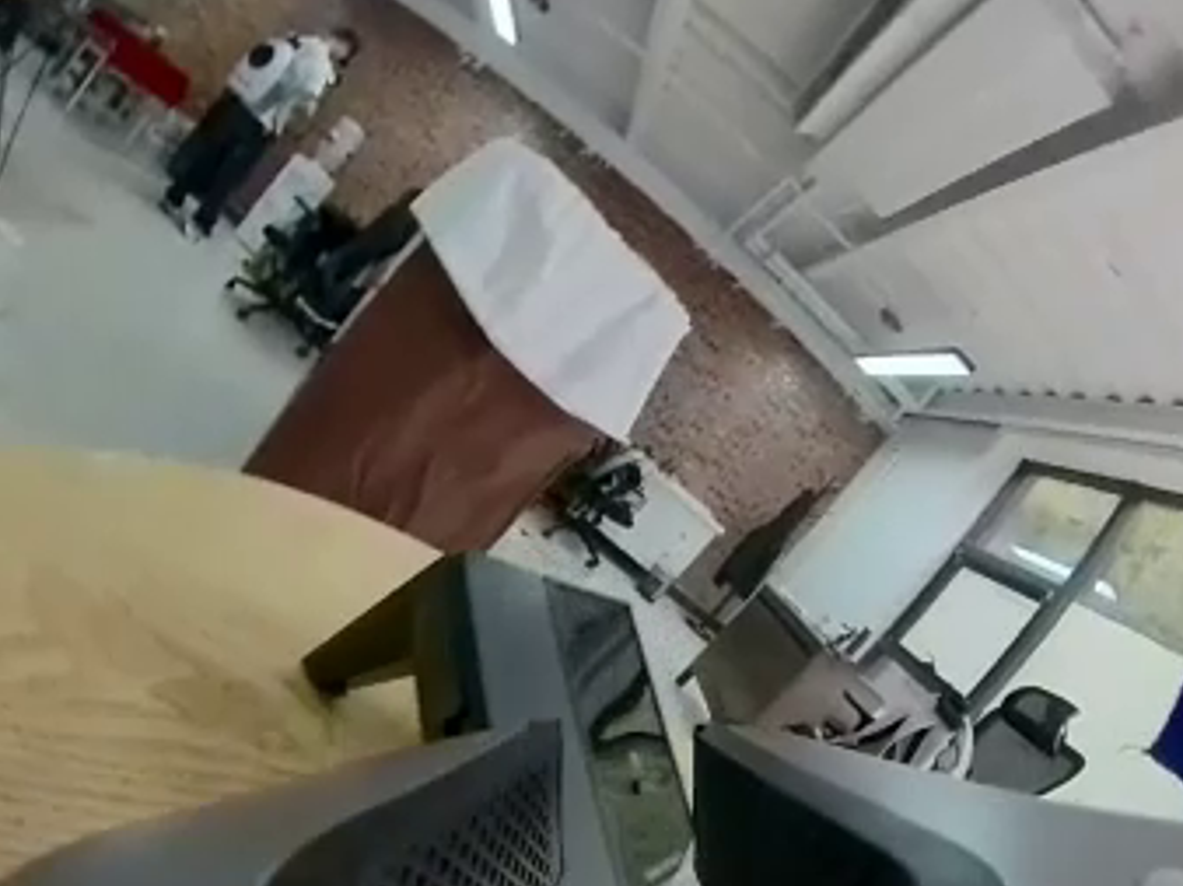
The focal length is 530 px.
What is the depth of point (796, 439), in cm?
455.0
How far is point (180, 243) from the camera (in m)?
2.505
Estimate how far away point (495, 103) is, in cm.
385.0
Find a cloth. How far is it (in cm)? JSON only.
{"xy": [568, 302], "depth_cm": 70.5}
